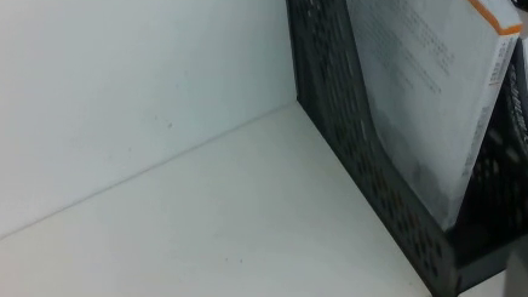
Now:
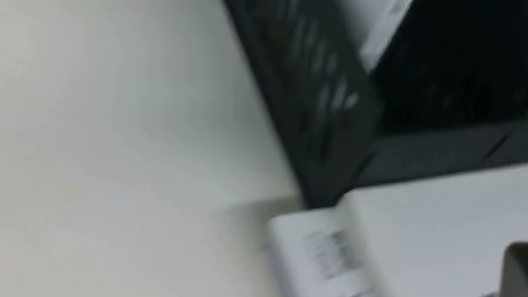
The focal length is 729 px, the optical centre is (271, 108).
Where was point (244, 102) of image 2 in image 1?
[378, 236]
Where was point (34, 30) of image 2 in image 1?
[236, 233]
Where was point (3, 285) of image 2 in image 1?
out of view
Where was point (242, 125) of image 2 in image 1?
[382, 254]
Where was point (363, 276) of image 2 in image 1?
out of view
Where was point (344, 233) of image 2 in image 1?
out of view
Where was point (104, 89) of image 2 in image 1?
[289, 259]
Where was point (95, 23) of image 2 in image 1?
[269, 213]
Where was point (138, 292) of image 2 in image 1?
out of view
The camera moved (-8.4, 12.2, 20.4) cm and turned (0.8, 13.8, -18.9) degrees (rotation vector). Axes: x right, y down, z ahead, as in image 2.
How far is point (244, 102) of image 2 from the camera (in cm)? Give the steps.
In image 1: (378, 236)
Lens distortion: small
Corrected for the turn = (378, 236) rotated by (-0.8, -13.8, 18.9) degrees = (156, 245)
Shift in y = 245 - 102 = 143 px
Pixels from centre = 245 - 108 = 137 px
Depth = (focal length * move down - pixels from centre * move ahead) / shift = (729 * 12.2 - 137 * 20.4) / 143 = (8893.8 - 2794.8) / 143 = 6099 / 143 = 42.7 cm
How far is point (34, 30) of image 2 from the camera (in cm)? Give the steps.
In image 1: (236, 233)
Lens distortion: small
Corrected for the turn = (236, 233) rotated by (-0.8, -13.8, 18.9) degrees = (14, 201)
Shift in y = 201 - 30 = 171 px
Pixels from centre = 201 - 108 = 93 px
Depth = (focal length * move down - pixels from centre * move ahead) / shift = (729 * 12.2 - 93 * 20.4) / 171 = (8893.8 - 1897.2) / 171 = 6996.6 / 171 = 40.9 cm
